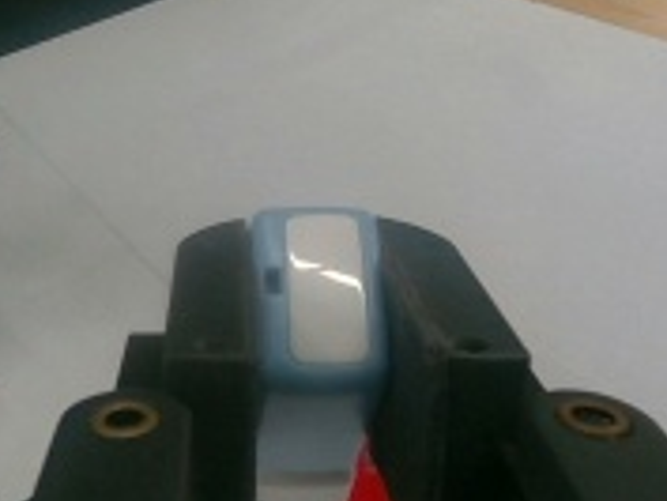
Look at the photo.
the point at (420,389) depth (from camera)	0.078 m.
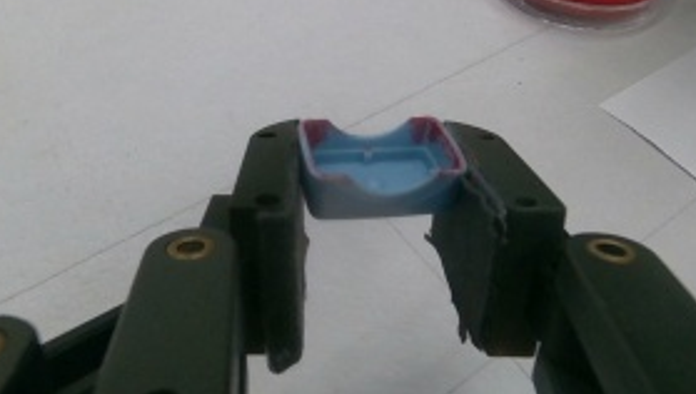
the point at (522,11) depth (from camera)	0.244 m.
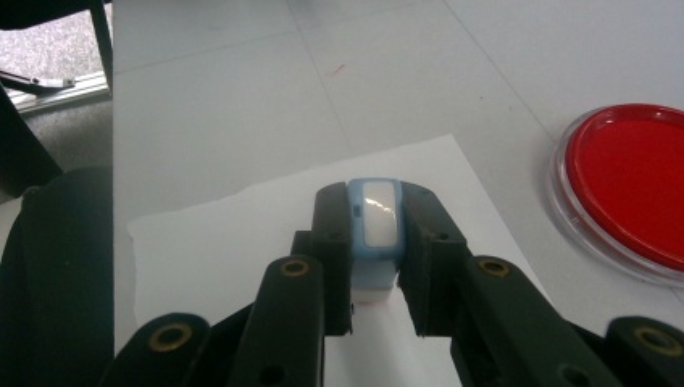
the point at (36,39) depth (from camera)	1.300 m.
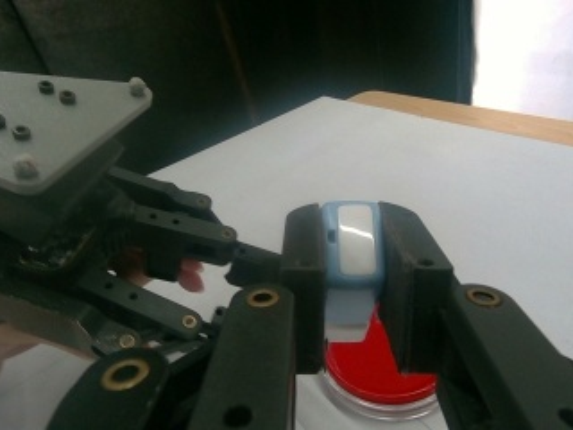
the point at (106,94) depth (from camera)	0.138 m.
